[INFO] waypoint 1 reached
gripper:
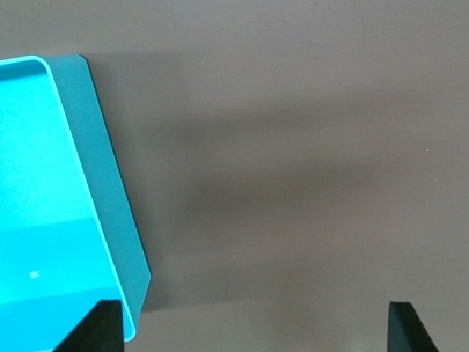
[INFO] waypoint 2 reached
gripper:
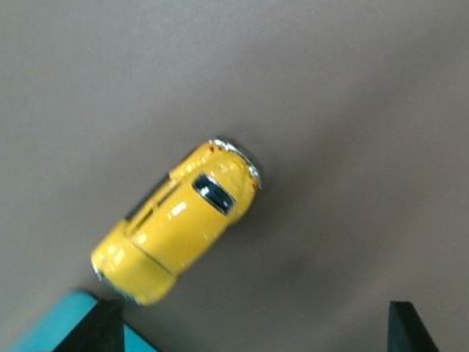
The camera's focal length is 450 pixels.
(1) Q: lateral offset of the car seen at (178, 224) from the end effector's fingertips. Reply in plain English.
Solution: Taken left-right from the claw, the car seen at (178, 224) is located 4.6 cm left.
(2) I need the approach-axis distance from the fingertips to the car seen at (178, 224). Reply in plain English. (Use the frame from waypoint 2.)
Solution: The forward distance from the fingertips along the gripper's pointing direction to the car seen at (178, 224) is 7.3 cm.
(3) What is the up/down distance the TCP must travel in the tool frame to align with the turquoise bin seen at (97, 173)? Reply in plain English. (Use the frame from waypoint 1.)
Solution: In the tool frame, the up-or-down offset from the tool line to the turquoise bin seen at (97, 173) is 0.3 cm up.
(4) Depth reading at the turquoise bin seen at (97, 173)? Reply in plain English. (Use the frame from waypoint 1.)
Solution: Looking through the camera, the turquoise bin seen at (97, 173) is about 46.3 cm away.
